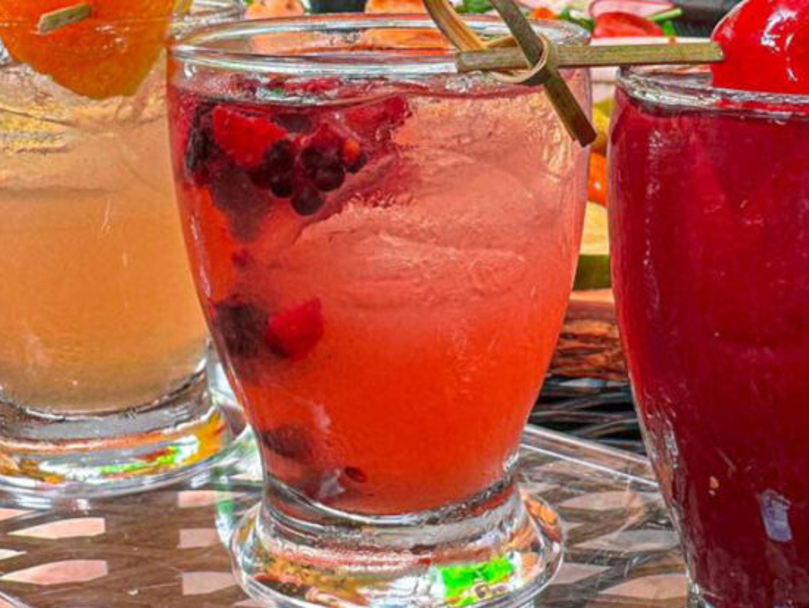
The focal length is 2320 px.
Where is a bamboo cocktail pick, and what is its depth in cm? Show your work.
Location: (540, 49)
Edges: (425, 6), (718, 61)
Apparent size = √((718 − 425)² + (61 − 6)²) = 298 px
Physical size ≈ 4.6 cm
Depth = focal length × physical size ÷ apparent size = 2320 × 4.6 ÷ 298 = 35.8 cm
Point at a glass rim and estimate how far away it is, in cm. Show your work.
Location: (341, 61)
Edges: (169, 49), (587, 37)
Apparent size = √((587 − 169)² + (49 − 37)²) = 418 px
Physical size ≈ 7.2 cm
Depth = focal length × physical size ÷ apparent size = 2320 × 7.2 ÷ 418 = 40.0 cm
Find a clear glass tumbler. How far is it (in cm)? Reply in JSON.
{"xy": [56, 258], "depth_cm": 46.6}
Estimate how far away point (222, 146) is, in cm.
39.9
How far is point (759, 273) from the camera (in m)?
0.35
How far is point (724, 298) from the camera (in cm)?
35.6
